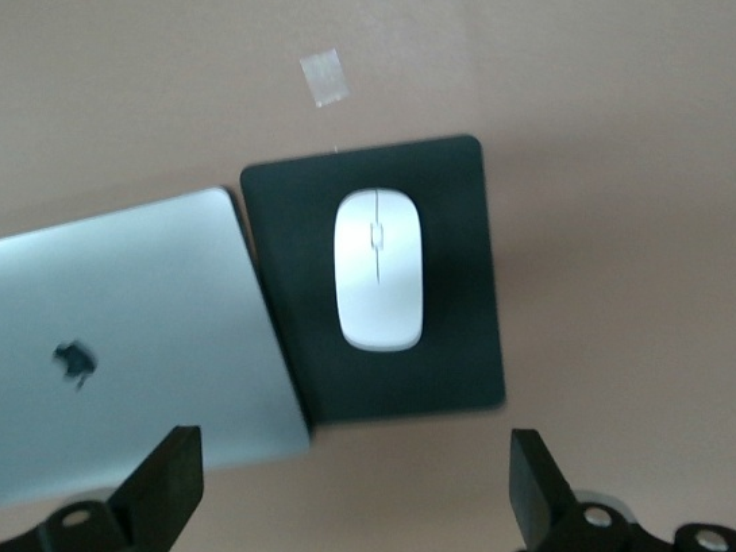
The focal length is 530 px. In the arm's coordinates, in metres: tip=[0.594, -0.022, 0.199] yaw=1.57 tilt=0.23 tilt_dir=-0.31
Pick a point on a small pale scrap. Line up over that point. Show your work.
Small pale scrap: at (322, 68)
Where the gripper would land: (394, 250)
Error right in the image ≈ -0.045 m
Error up in the image ≈ 0.115 m
Image right, in the arm's axes = (cos(yaw), sin(yaw)) = (cos(1.57), sin(1.57)) = (0.001, 1.000)
Image up, in the arm's axes = (-sin(yaw), cos(yaw)) = (-1.000, 0.001)
Move = error right × image right + error up × image up = -0.045 × (0.001, 1.000) + 0.115 × (-1.000, 0.001) = (-0.115, -0.045) m
New position = tip + move = (0.594, -0.022) + (-0.115, -0.045) = (0.479, -0.067) m
Length of the move = √((-0.115)² + (-0.045)²) = 0.123 m
Lined up before moving (within 0.02 m)? 0.123 ≥ 0.02, so no
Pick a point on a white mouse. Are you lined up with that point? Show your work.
White mouse: at (378, 236)
Where the gripper would land: (394, 250)
Error right in the image ≈ -0.011 m
Error up in the image ≈ 0.008 m
Image right, in the arm's axes = (cos(yaw), sin(yaw)) = (cos(1.57), sin(1.57)) = (0.001, 1.000)
Image up, in the arm's axes = (-sin(yaw), cos(yaw)) = (-1.000, 0.001)
Move = error right × image right + error up × image up = -0.011 × (0.001, 1.000) + 0.008 × (-1.000, 0.001) = (-0.008, -0.011) m
New position = tip + move = (0.594, -0.022) + (-0.008, -0.011) = (0.586, -0.033) m
Length of the move = √((-0.008)² + (-0.011)²) = 0.014 m
Lined up (within 0.02 m)? 0.014 < 0.02, so yes
